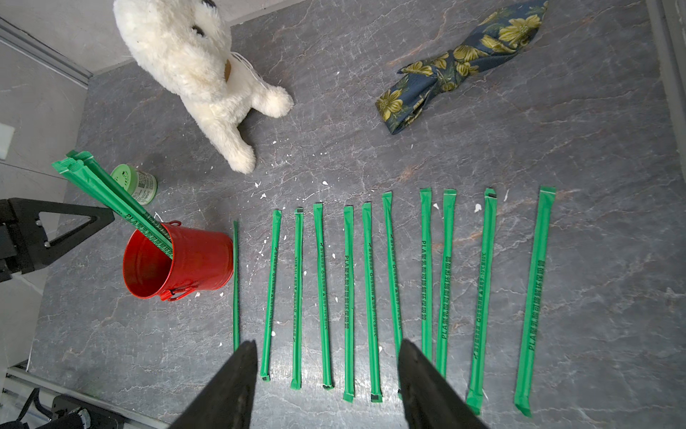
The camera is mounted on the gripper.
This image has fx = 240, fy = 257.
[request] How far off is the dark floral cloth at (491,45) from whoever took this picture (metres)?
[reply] about 0.286 m
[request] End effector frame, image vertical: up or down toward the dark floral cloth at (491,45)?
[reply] up
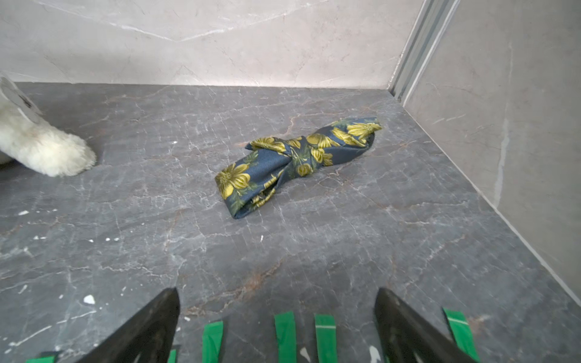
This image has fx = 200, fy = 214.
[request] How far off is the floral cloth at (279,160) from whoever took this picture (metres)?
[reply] about 0.214 m
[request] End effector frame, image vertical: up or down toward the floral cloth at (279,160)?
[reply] up
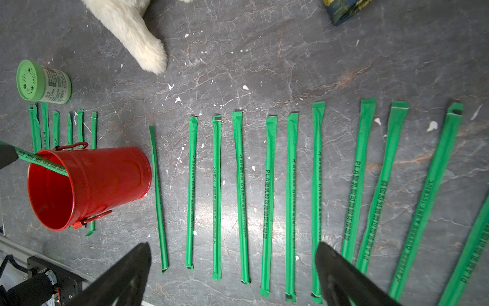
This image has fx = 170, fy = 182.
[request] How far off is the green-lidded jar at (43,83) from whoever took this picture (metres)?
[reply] about 0.308 m
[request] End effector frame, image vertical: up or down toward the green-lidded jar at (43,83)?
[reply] up
